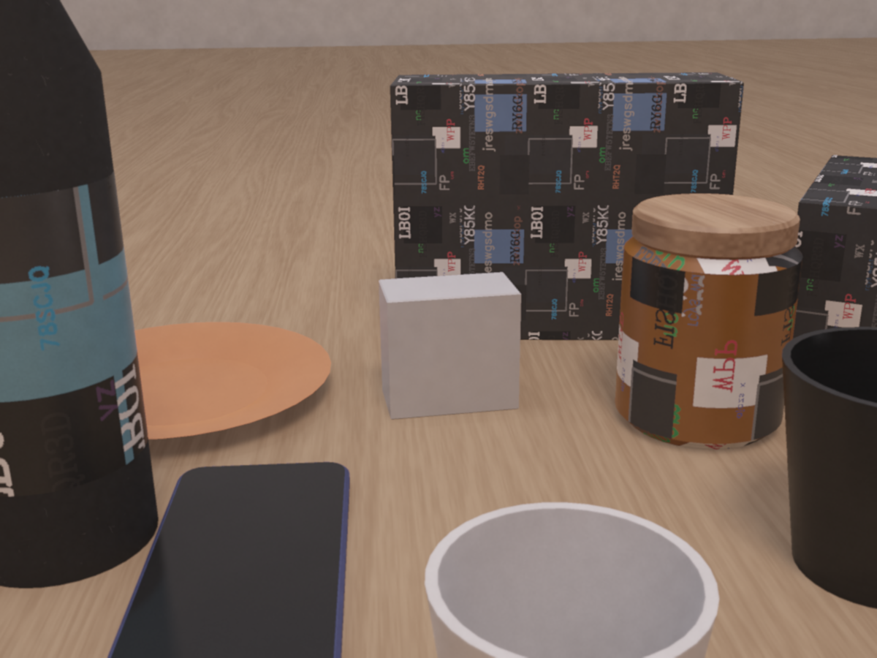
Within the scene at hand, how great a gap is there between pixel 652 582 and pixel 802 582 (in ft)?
0.466

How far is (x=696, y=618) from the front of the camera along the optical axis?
22.5 cm

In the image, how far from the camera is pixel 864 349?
380mm

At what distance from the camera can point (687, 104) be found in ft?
1.812

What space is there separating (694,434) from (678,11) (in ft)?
11.345

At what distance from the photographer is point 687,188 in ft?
1.866

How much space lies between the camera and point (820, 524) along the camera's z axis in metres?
0.345

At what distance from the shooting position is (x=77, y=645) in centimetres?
32.9

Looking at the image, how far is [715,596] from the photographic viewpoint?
219 millimetres

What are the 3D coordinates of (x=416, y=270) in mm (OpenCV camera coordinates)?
(-14, -36, 592)

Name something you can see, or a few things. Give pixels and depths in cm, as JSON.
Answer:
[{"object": "jar", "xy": [707, 318], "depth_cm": 43.4}]

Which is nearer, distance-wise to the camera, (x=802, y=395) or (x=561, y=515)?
(x=561, y=515)

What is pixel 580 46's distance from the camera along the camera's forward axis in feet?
11.041

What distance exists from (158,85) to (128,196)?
1264 mm

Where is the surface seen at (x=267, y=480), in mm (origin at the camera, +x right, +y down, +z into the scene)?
(-76, 67, 421)

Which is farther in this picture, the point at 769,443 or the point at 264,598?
the point at 769,443

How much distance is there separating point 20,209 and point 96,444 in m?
0.092

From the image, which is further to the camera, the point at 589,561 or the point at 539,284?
the point at 539,284
